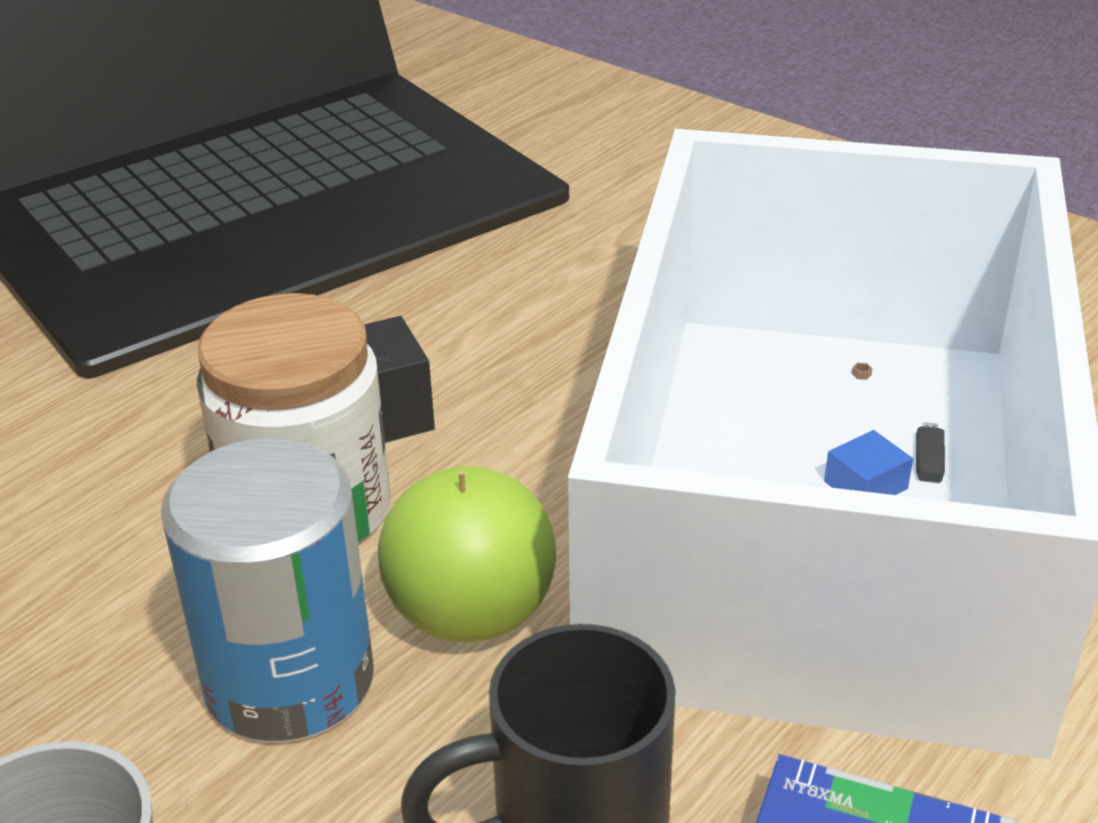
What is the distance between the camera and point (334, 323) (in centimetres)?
68.0

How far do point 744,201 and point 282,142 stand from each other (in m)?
0.377

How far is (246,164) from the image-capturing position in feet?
3.299

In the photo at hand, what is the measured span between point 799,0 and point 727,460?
296.4cm

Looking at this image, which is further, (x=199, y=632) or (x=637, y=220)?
(x=637, y=220)

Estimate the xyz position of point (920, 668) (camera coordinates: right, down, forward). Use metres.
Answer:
(0.148, 0.102, 0.588)

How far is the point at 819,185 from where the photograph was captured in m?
0.789

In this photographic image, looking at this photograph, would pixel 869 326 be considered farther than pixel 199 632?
Yes

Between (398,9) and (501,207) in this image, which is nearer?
(501,207)

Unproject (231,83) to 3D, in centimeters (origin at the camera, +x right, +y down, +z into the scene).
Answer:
(-22.7, -23.4, 105.5)

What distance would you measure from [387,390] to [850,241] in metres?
0.265

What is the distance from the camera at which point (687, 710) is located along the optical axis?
2.064ft

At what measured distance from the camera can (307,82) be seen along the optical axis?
1.086 meters

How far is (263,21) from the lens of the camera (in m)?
1.061

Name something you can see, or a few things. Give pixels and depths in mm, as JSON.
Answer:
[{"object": "plug", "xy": [930, 453], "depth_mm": 748}, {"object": "nut", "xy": [862, 370], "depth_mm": 817}]

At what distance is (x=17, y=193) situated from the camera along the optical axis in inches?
38.60

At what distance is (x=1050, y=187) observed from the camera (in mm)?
740

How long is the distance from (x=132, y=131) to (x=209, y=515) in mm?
536
